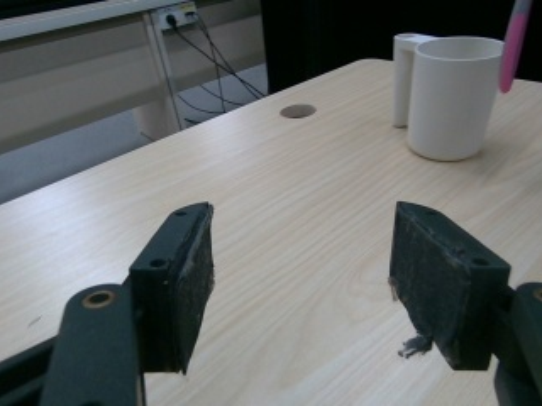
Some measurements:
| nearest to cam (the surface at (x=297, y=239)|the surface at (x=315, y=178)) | The surface at (x=297, y=239) |
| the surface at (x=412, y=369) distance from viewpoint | 19.1 cm |
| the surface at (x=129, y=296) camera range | 6.9 cm |
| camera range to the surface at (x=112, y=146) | 205.0 cm |
